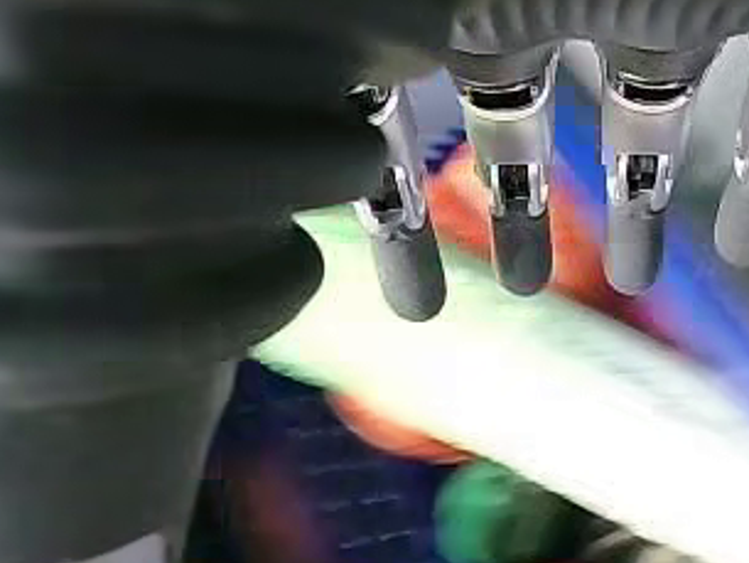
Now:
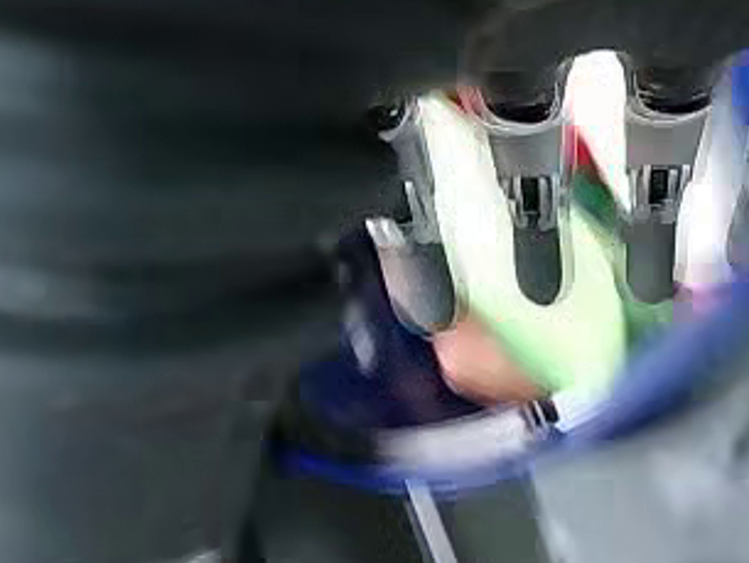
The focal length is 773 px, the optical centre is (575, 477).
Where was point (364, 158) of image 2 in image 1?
on the gripper
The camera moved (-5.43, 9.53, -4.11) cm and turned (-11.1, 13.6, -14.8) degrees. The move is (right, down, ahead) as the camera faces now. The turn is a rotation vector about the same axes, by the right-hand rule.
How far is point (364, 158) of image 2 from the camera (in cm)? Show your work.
In image 1: it moves with the camera, so can't triangulate
Depth by eye ≈ 8.5 cm
